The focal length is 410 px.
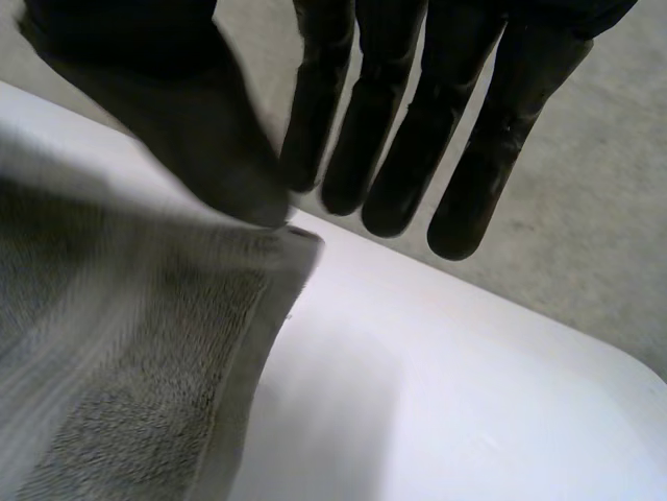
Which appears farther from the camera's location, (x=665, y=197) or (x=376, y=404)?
(x=665, y=197)

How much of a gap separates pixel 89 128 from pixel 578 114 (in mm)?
731

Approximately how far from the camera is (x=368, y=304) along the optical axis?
0.45 m

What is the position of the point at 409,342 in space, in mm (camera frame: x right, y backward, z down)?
(77, -400, 93)

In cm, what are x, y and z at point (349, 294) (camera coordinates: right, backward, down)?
(2.2, -45.0, 5.2)

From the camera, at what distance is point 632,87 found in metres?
0.51

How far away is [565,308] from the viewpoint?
0.59m

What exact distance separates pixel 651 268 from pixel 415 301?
342mm

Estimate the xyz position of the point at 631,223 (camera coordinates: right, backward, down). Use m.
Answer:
(0.403, -0.545, -0.031)

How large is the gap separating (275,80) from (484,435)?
535 mm

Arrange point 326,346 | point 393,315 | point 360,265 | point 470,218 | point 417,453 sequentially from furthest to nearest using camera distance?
point 360,265
point 393,315
point 326,346
point 417,453
point 470,218

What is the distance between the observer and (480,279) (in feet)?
2.01

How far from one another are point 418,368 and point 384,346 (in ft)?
0.12

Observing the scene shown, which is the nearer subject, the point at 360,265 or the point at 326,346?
the point at 326,346

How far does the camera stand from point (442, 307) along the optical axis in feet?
1.65

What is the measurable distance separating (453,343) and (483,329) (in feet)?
0.25

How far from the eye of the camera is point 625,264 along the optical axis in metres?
0.56

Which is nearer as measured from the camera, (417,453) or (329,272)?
(417,453)

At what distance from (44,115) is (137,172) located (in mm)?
230

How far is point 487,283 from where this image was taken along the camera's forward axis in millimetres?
611

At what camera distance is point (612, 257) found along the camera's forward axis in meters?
0.56

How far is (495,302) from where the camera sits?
582 millimetres

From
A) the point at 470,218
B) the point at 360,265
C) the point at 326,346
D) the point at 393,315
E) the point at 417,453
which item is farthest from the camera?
the point at 360,265
